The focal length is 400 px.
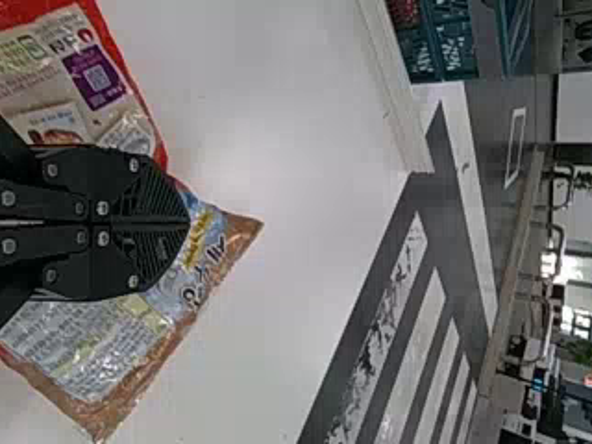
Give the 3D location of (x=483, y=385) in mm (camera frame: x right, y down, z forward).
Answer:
(2639, 2305, 5546)

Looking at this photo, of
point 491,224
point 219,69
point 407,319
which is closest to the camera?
point 219,69

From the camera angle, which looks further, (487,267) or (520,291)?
(520,291)

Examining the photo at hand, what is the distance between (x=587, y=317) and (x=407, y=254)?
37.922 feet

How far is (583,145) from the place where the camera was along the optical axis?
9.381 m

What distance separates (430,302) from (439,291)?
0.825 ft

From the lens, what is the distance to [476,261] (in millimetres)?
4571

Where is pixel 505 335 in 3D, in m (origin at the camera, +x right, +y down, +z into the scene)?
(3.175, 1.723, 5.958)

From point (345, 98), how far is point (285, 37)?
0.417ft

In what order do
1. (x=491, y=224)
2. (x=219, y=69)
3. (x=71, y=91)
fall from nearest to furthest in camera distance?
(x=71, y=91)
(x=219, y=69)
(x=491, y=224)

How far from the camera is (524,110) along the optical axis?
19.932ft

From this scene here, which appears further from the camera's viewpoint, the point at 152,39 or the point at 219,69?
the point at 219,69

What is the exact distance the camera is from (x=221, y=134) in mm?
350

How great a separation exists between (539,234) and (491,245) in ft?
10.499

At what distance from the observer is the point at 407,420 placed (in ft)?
10.577

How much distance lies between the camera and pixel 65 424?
26.6 cm

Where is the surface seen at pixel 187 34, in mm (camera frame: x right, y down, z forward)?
(-84, -146, 312)

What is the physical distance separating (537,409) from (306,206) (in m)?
8.865

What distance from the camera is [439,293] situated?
352.5cm

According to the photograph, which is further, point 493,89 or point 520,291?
point 520,291

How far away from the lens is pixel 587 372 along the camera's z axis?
10.867 meters

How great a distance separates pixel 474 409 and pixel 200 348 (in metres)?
6.301

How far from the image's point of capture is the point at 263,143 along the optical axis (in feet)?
1.294
